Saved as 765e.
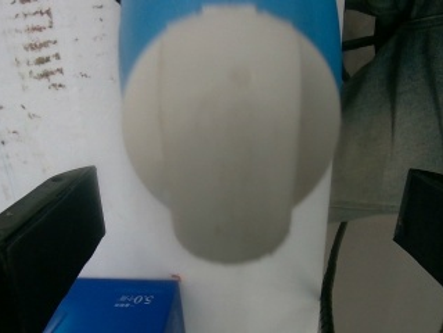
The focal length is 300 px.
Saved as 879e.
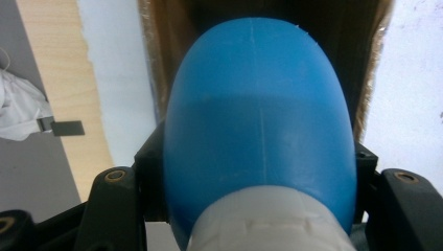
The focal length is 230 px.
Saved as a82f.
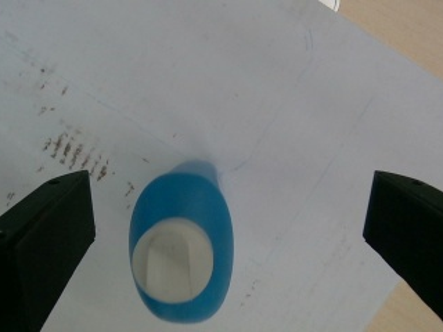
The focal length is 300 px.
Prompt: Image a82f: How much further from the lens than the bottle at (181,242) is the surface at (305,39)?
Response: Roughly 185 mm farther from the camera.

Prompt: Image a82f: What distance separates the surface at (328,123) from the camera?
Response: I'd estimate 309 mm.

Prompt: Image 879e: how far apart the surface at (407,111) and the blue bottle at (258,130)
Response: Around 291 mm, point to point.

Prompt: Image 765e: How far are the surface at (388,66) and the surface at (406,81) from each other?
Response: The distance is about 32 mm.

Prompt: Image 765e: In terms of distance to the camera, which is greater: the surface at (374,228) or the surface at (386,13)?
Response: The surface at (374,228) is farther.

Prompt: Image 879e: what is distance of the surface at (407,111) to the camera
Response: Around 266 mm.

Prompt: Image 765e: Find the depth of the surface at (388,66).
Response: Estimated at 367 mm.

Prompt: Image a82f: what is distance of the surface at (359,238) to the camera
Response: The surface at (359,238) sits about 312 mm away.

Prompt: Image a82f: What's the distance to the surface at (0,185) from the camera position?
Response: The camera is 304 mm from the surface at (0,185).

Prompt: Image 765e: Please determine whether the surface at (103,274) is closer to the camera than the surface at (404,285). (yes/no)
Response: yes

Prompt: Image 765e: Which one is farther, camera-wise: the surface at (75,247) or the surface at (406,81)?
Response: The surface at (406,81) is more distant.

